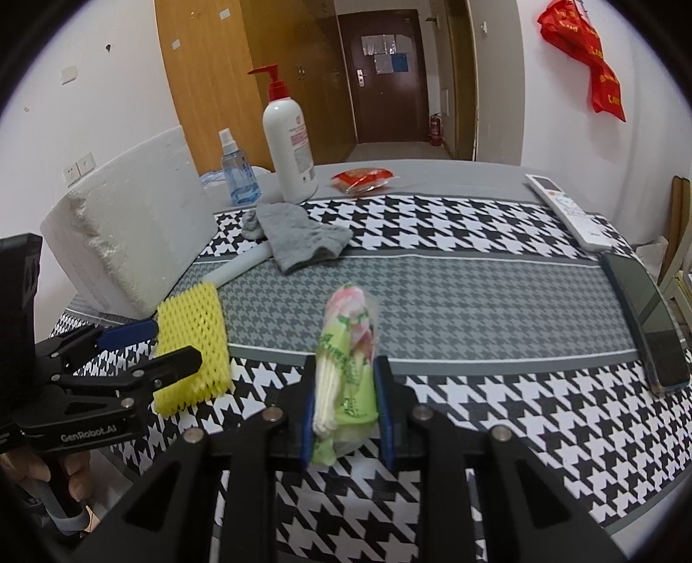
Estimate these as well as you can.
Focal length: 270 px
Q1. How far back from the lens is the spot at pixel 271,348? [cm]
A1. ~18.1 centimetres

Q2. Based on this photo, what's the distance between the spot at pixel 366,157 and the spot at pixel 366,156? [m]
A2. ~0.043 metres

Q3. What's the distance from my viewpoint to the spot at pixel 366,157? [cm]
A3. ~279.1 centimetres

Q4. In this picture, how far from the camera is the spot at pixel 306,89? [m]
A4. ~1.563 metres

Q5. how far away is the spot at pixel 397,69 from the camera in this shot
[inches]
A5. ~97.7 inches

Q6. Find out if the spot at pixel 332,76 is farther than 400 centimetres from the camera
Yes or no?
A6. No

